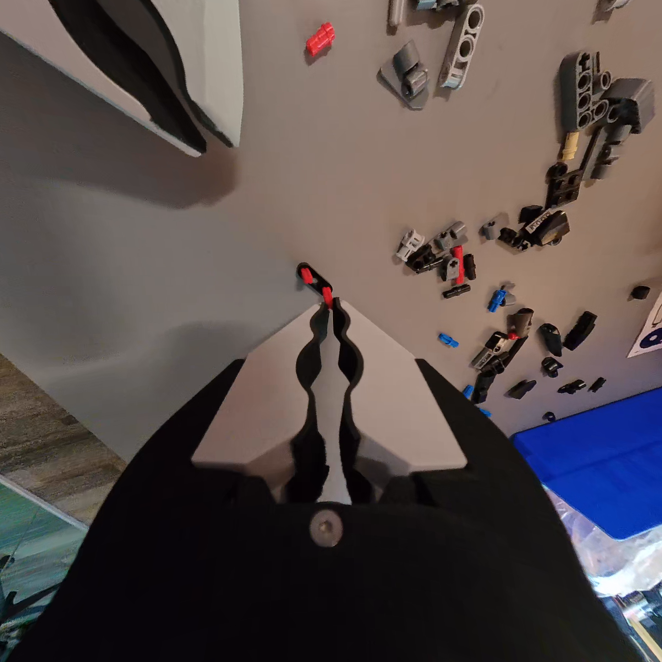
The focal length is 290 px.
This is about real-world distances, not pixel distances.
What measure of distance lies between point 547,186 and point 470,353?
0.375 feet

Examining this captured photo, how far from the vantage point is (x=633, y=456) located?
0.258 metres

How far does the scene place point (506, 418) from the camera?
0.924 feet

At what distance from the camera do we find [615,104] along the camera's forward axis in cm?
13.5

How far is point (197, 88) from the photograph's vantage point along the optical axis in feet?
0.235

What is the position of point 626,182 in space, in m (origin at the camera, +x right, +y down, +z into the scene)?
(0.172, -0.087, 0.167)

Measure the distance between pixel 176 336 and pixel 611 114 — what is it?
246mm

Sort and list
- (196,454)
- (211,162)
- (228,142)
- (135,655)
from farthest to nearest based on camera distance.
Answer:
(211,162), (228,142), (196,454), (135,655)

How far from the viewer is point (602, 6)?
118 mm

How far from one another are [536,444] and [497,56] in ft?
1.022

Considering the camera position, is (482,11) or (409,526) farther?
(482,11)

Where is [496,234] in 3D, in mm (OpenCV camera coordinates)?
(91, -54, 159)

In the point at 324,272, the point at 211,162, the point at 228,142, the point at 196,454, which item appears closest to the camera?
the point at 196,454

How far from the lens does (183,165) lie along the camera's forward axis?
0.116 meters

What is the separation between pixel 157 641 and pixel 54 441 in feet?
6.380

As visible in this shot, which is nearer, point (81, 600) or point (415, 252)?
point (81, 600)

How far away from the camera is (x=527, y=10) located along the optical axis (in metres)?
0.114

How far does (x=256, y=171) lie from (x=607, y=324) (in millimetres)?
291

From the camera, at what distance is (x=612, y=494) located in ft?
0.772

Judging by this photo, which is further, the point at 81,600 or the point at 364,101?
the point at 364,101

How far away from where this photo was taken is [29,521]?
163.4 centimetres

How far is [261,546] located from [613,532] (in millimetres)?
299

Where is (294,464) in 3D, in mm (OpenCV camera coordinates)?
(-9, 33, 72)
